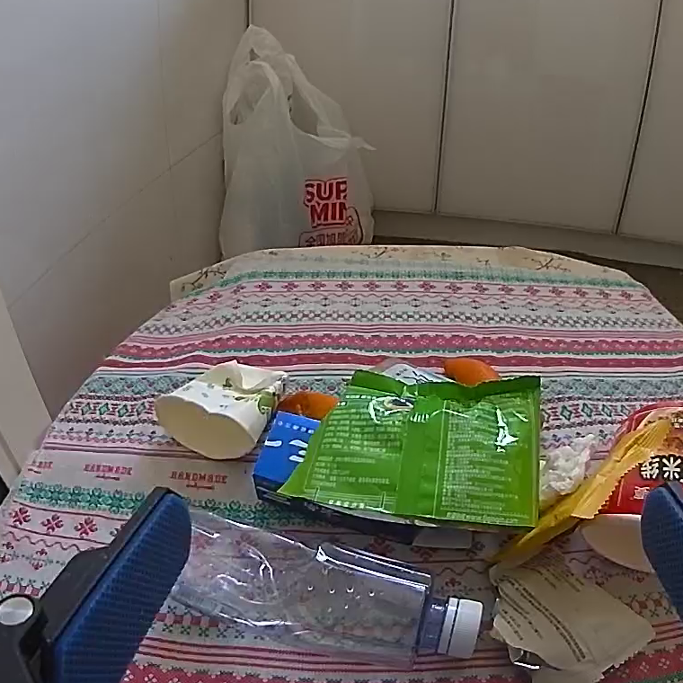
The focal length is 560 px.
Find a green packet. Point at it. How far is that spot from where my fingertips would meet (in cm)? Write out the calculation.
Where the fingertips would meet: pixel (415, 482), depth ~ 13.1 cm
Green packet: pixel (428, 455), depth ~ 30.9 cm
Ahead = object depth - fingertip depth = 30.9 - 13.1 = 17.8 cm
Right of the fingertips ~ 0.7 cm
Down from the fingertips ~ 3.2 cm
Total distance = sqrt(ahead**2 + right**2 + down**2) = sqrt(17.8**2 + 0.7**2 + 3.2**2) = 18.1 cm
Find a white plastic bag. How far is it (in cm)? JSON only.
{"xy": [293, 158], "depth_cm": 88.5}
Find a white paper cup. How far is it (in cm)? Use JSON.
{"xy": [217, 414], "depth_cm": 34.4}
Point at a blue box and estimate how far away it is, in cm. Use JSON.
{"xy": [284, 455], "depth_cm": 32.5}
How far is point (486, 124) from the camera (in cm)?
103.4
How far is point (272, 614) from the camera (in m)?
0.249
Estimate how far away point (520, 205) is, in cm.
113.4
